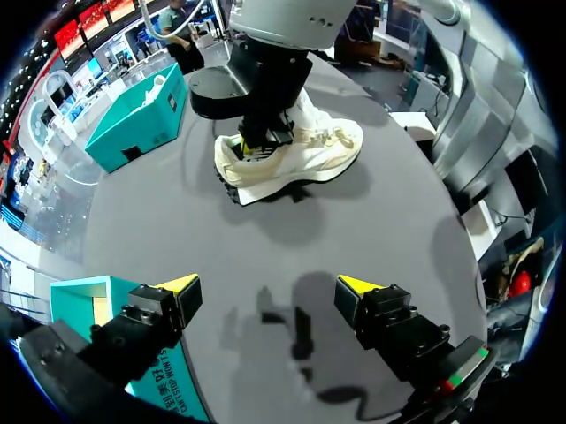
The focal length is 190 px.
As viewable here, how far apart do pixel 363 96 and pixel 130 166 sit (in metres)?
0.76

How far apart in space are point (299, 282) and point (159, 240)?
27.4 cm

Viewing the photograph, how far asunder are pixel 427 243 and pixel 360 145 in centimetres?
23.1

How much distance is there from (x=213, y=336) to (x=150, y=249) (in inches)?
8.22

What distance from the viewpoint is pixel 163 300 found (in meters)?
0.06

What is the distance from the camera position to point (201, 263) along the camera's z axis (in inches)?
11.44

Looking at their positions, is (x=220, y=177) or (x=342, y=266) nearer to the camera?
(x=342, y=266)

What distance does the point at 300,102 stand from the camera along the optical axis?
226 millimetres

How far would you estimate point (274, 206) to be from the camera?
12.80 inches

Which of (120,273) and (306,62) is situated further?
(120,273)

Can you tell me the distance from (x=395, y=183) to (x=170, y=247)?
46.0 centimetres

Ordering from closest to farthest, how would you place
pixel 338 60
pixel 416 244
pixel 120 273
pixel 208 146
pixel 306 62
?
pixel 306 62 → pixel 416 244 → pixel 120 273 → pixel 208 146 → pixel 338 60

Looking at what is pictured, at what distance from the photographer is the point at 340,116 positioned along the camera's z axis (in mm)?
422

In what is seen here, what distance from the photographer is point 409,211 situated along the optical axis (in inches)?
11.53

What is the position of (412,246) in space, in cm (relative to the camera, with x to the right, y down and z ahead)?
(24.4, 6.3, 26.4)

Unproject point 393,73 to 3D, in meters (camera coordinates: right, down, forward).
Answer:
(2.052, -2.382, 2.092)

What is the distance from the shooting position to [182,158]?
1.333ft

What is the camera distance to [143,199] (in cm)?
36.7

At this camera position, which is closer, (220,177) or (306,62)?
(306,62)

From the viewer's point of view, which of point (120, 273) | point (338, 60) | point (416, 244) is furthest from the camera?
point (338, 60)

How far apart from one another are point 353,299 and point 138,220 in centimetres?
43.8

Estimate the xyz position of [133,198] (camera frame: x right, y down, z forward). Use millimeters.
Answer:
(-358, -31, 373)

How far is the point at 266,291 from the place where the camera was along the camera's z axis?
263 millimetres
